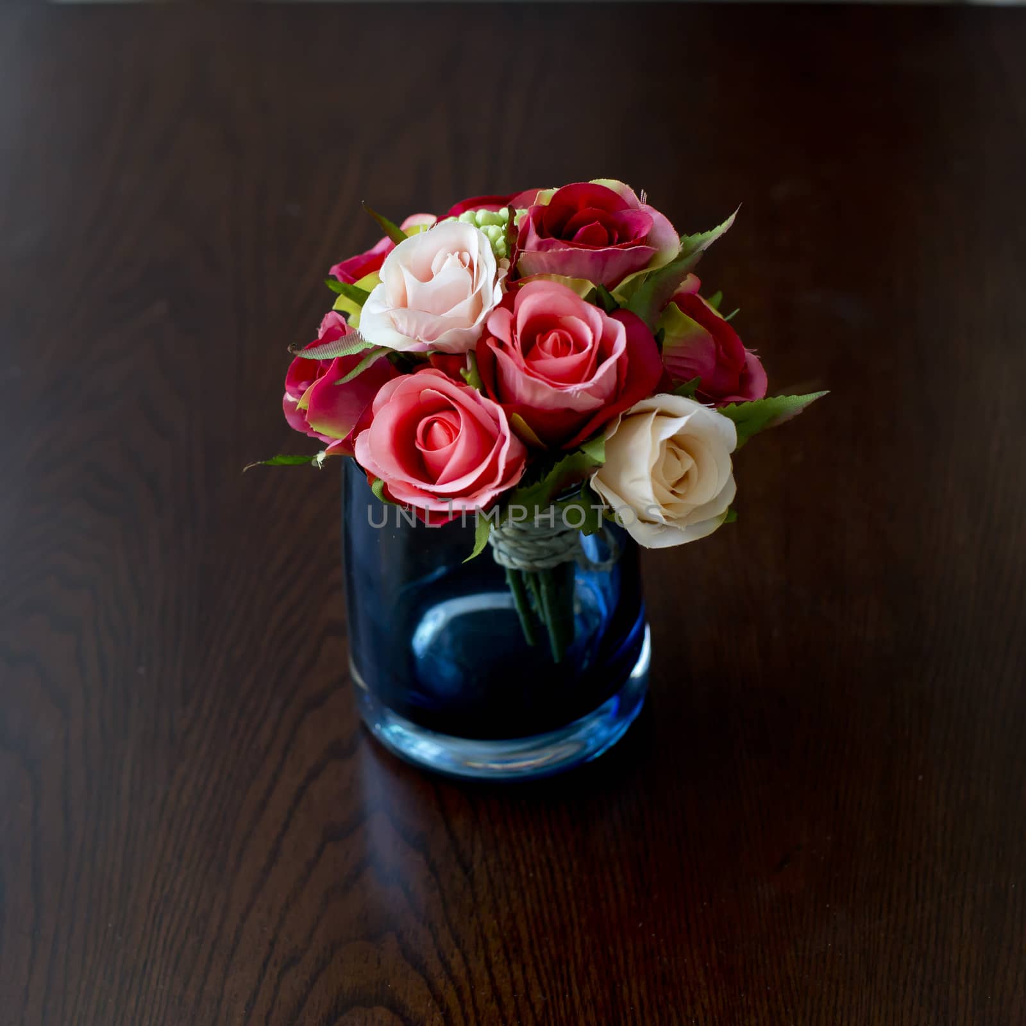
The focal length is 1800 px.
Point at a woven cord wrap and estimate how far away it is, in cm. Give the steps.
Pixel: (546, 546)
Opposite edges: (488, 542), (619, 552)
Size in the image = √((619 − 488)² + (552 − 542)²) = 131 px
Actual size ≈ 4.2 cm
Depth = focal length × actual size ÷ size in the image = 1800 × 4.2 ÷ 131 = 57.7 cm
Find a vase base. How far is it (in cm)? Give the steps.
Pixel: (512, 749)
Opposite edges: (387, 747), (633, 721)
Size in the image = √((633 − 387)² + (747 − 721)²) = 247 px
Actual size ≈ 8.8 cm
Depth = focal length × actual size ÷ size in the image = 1800 × 8.8 ÷ 247 = 64.1 cm
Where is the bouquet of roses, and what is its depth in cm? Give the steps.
Pixel: (536, 379)
Opposite edges: (294, 347), (807, 404)
Size in the image = √((807 − 294)² + (404 − 347)²) = 516 px
Actual size ≈ 14.8 cm
Depth = focal length × actual size ÷ size in the image = 1800 × 14.8 ÷ 516 = 51.6 cm
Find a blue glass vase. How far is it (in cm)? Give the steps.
Pixel: (483, 651)
Opposite edges: (345, 577), (631, 718)
Size in the image = √((631 − 345)² + (718 − 577)²) = 319 px
Actual size ≈ 11.1 cm
Depth = focal length × actual size ÷ size in the image = 1800 × 11.1 ÷ 319 = 62.6 cm
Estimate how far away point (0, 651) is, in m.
0.690
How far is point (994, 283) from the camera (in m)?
0.856
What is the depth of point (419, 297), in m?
0.510
